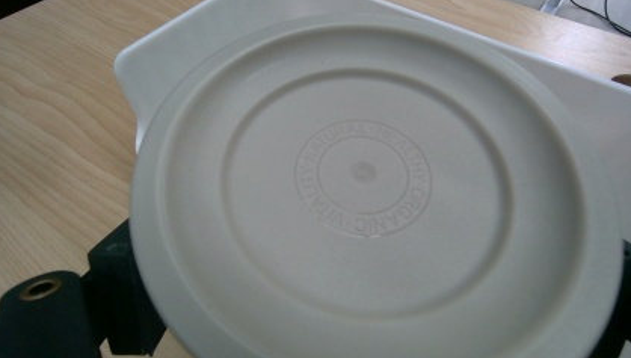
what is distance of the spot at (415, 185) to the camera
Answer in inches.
The camera is 3.0 inches from the spot at (415, 185).
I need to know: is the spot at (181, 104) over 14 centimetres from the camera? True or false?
false
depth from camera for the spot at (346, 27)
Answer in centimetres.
That's 8.8 centimetres.
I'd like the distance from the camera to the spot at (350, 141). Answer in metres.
That's 0.082 metres.
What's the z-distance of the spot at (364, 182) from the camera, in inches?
About 3.1 inches.
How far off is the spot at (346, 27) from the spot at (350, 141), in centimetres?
Estimated: 3.2 centimetres.
